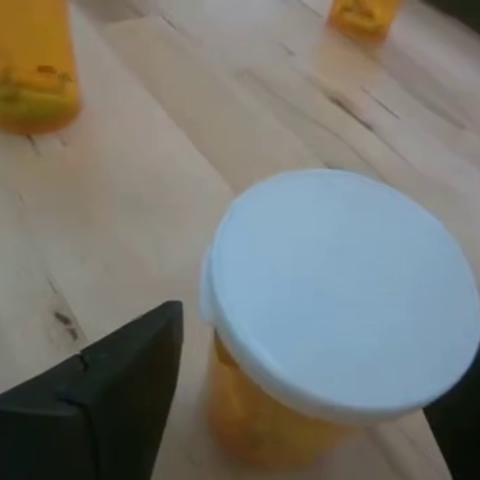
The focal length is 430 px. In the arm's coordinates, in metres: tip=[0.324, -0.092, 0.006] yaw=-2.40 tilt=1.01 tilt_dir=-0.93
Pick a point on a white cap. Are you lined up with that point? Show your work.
White cap: at (343, 300)
Where the gripper would land if lowered vertically: (294, 316)
Error right in the picture ≈ -0.004 m
Error up in the picture ≈ -0.019 m (as if seen from straight overhead; perspective puts the point's pixel above the landing spot)
Picture right, in the arm's axes = (cos(yaw), sin(yaw)) = (cos(-2.40), sin(-2.40)) = (-0.737, -0.675)
Picture up, in the arm's axes = (-sin(yaw), cos(yaw)) = (0.675, -0.737)
Move = error right · picture right + error up · picture up = -0.004 · (-0.737, -0.675) + (-0.019) · (0.675, -0.737) = (-0.010, 0.017) m
New position = tip + move = (0.324, -0.092) + (-0.010, 0.017) = (0.314, -0.075) m
Distance to move = √((-0.010)² + 0.017²) = 0.01972 m
Lined up (within 0.02 m)? 0.01972 < 0.02, so yes
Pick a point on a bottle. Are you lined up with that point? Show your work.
Bottle: at (11, 34)
Where the gripper would land if lowered vertically: (294, 316)
Error right in the picture ≈ -0.092 m
Error up in the picture ≈ 0.086 m
Picture right, in the arm's axes = (cos(yaw), sin(yaw)) = (cos(-2.40), sin(-2.40)) = (-0.737, -0.675)
Picture up, in the arm's axes = (-sin(yaw), cos(yaw)) = (0.675, -0.737)
Move = error right · picture right + error up · picture up = -0.092 · (-0.737, -0.675) + 0.086 · (0.675, -0.737) = (0.126, -0.001) m
New position = tip + move = (0.324, -0.092) + (0.126, -0.001) = (0.450, -0.093) m
Distance to move = √(0.126² + (-0.001)²) = 0.126 m
Lined up (within 0.02 m)? 0.126 ≥ 0.02, so no
